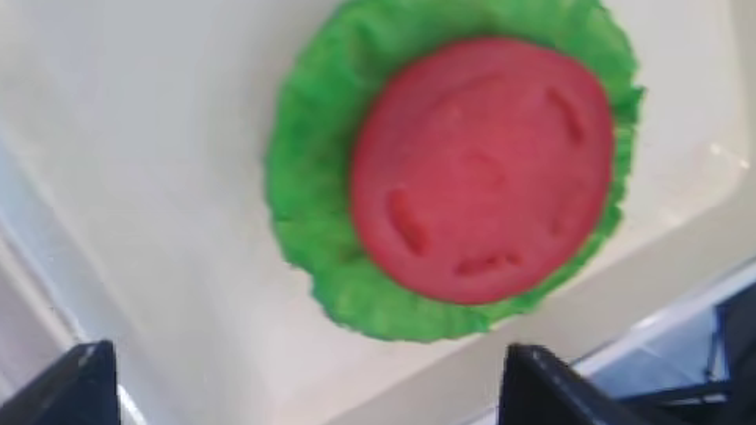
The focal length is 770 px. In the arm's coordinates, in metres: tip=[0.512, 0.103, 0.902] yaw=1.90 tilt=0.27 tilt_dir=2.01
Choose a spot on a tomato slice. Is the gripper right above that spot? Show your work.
Tomato slice: pixel (480, 171)
Spot straight below the gripper: (198, 161)
Error right in the picture ≈ 0.071 m
Error up in the picture ≈ 0.002 m
Picture right, in the arm's axes = (cos(yaw), sin(yaw)) = (cos(1.90), sin(1.90)) = (-0.323, 0.946)
Picture up, in the arm's axes = (-sin(yaw), cos(yaw)) = (-0.946, -0.323)
Move = error right · picture right + error up · picture up = 0.071 · (-0.323, 0.946) + 0.002 · (-0.946, -0.323) = (-0.025, 0.067) m
Goal = tip + move = (0.512, 0.103) + (-0.025, 0.067) = (0.487, 0.170) m
Distance to move = √((-0.025)² + 0.067²) = 0.072 m
Lined up (within 0.02 m)? 0.072 ≥ 0.02, so no
